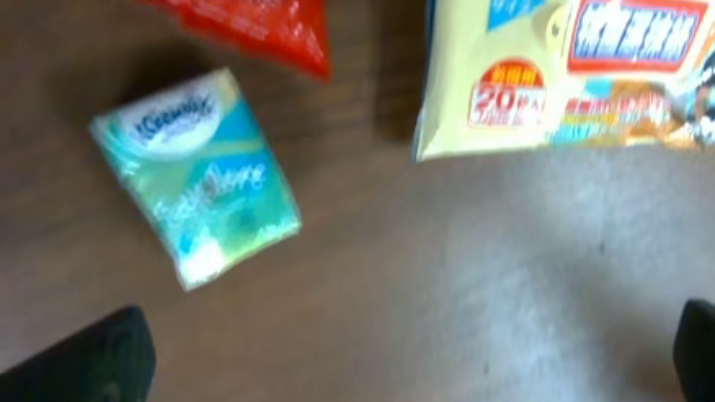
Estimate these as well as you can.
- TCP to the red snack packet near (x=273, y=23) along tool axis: 13 centimetres
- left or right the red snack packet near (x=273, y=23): left
